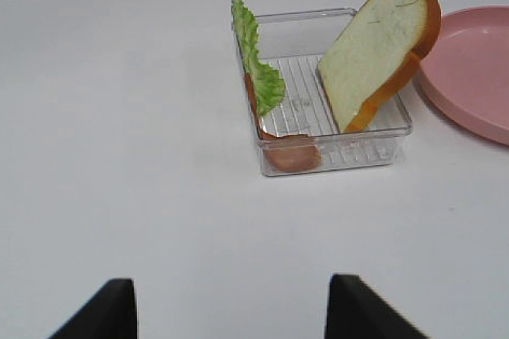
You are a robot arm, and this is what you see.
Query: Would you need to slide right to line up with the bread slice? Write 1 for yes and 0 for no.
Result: 1
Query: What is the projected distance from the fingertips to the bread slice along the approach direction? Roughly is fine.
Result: 39 cm
